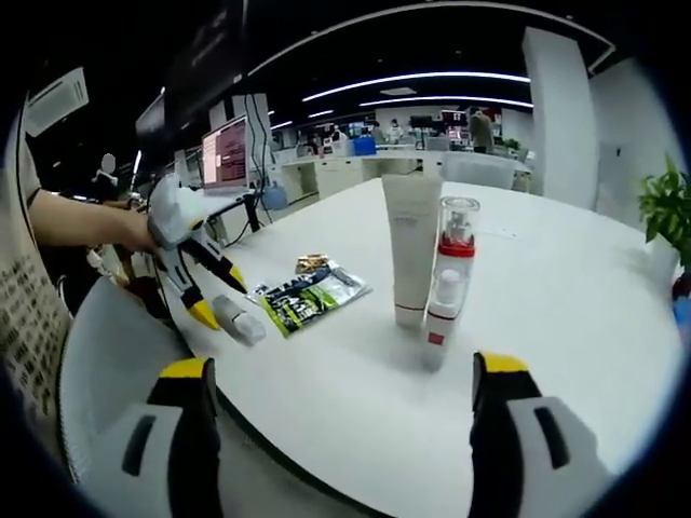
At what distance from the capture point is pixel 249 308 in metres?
0.35

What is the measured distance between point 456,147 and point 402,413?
186.38 inches

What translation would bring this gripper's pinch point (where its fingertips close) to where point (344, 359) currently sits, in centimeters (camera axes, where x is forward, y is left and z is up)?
(11.8, 1.0, -6.4)

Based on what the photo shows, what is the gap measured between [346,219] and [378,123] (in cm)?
542.3

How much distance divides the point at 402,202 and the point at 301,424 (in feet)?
0.79

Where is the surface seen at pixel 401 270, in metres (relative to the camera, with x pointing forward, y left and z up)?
(0.245, -0.064, -0.014)

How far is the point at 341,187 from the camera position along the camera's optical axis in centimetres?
287.6

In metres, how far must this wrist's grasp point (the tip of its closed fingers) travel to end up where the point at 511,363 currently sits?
0.09

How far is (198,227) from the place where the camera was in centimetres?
24.1

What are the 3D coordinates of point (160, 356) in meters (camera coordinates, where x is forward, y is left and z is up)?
(0.210, 0.249, -0.135)

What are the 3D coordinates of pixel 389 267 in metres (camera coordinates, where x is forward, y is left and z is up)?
(0.409, -0.083, -0.017)

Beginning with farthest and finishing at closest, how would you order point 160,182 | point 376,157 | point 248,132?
point 376,157, point 248,132, point 160,182

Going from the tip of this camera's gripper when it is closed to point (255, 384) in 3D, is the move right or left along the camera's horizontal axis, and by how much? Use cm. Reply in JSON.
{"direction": "left", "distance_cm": 11.5}

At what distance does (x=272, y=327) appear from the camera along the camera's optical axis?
30.7 centimetres

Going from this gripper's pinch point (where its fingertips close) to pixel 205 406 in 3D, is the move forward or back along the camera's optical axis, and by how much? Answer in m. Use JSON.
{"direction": "back", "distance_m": 0.068}

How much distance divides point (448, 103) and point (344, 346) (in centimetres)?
585.2

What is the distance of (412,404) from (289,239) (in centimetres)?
49.6

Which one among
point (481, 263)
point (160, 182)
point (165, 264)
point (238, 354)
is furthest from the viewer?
point (481, 263)

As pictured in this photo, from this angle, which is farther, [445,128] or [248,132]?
[445,128]

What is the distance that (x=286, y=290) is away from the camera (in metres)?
0.38

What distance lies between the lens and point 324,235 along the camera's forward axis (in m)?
0.57

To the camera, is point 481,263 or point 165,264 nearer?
point 165,264

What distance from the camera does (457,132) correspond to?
3.65 metres

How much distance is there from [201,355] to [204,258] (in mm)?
145

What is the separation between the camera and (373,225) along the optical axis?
598mm

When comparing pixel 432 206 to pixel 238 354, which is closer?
pixel 432 206

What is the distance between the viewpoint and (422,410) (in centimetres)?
17.3
